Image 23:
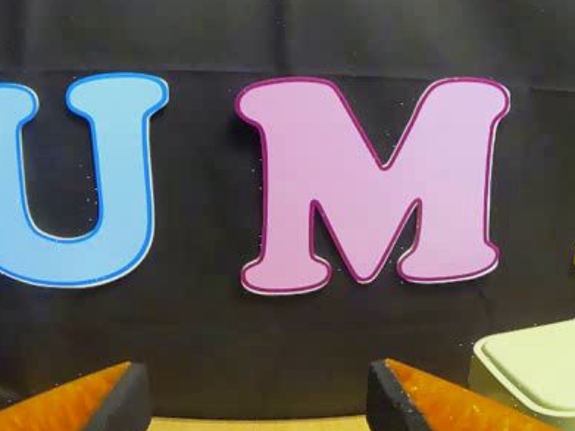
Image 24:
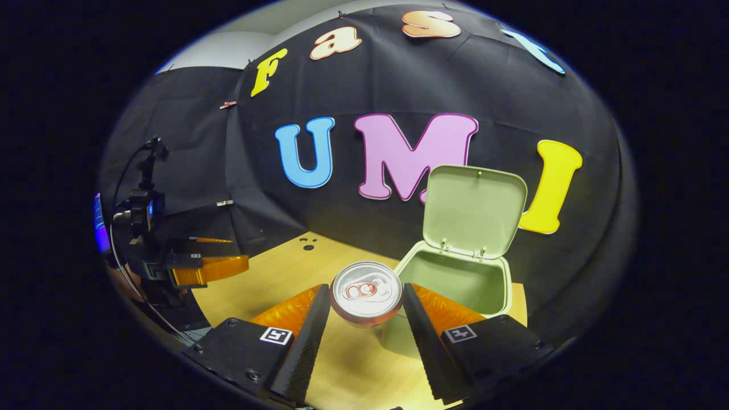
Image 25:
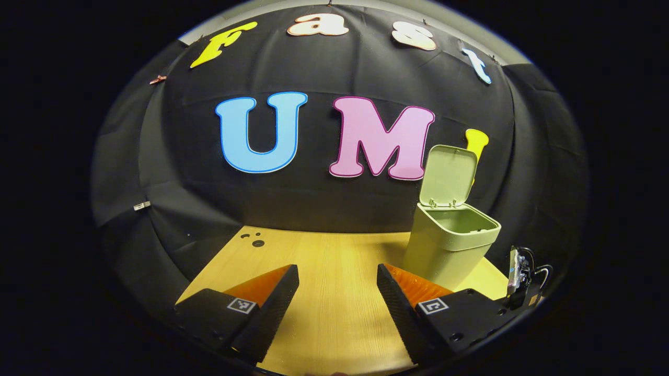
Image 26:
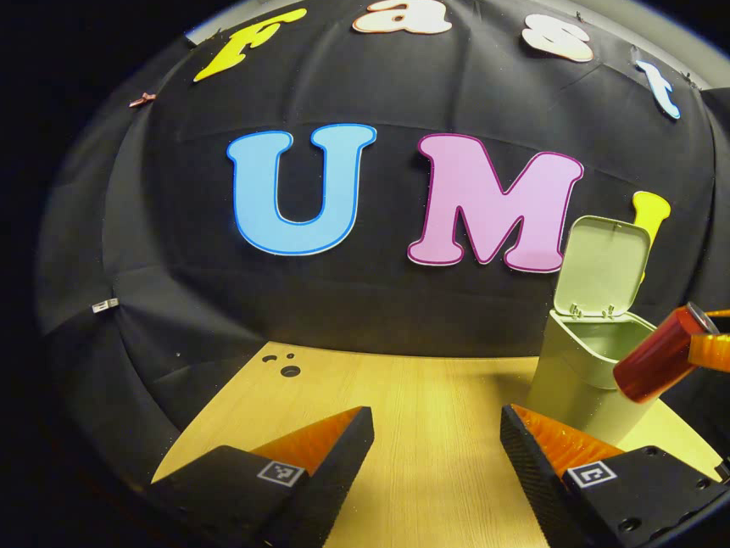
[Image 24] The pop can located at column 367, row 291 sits 0.121 m from the camera.
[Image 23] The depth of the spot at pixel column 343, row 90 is 0.550 m.
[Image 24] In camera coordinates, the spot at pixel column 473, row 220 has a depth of 0.297 m.
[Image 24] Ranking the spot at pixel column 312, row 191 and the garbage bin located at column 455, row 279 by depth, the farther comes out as the spot at pixel column 312, row 191.
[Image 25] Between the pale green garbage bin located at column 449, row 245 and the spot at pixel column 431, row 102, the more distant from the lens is the spot at pixel column 431, row 102.
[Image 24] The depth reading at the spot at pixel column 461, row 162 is 0.401 m.
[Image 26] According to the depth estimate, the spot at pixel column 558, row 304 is 0.378 m from the camera.
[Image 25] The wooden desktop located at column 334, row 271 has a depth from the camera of 0.485 m.
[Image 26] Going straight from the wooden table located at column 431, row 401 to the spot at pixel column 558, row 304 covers 0.347 m.
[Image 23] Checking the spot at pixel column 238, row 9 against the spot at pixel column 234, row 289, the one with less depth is the spot at pixel column 238, row 9.
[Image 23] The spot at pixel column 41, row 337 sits 0.597 m from the camera.
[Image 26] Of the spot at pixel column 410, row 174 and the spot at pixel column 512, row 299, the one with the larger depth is the spot at pixel column 512, row 299.
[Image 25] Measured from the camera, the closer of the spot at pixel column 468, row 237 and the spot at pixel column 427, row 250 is the spot at pixel column 468, row 237.
